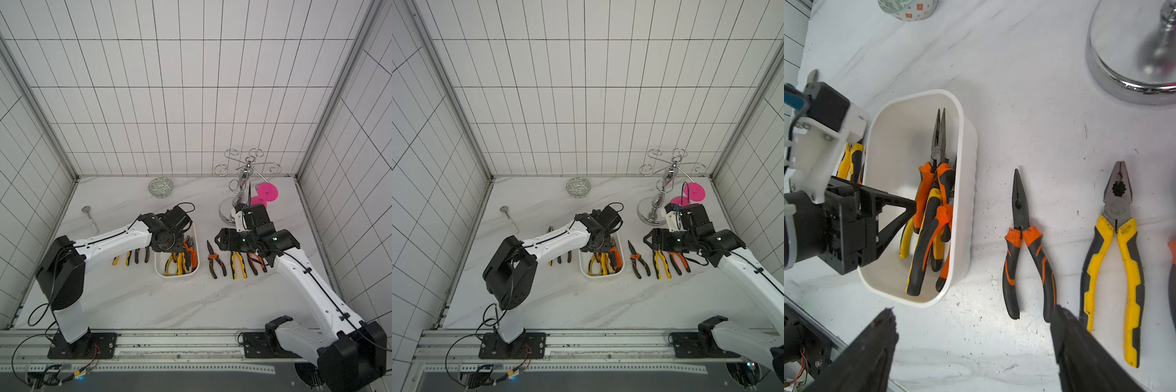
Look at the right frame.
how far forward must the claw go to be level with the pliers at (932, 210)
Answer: 179 millimetres along the approach axis.
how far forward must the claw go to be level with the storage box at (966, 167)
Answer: 187 millimetres along the approach axis.
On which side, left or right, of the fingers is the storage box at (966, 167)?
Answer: My answer: left.
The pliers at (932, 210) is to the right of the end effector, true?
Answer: no
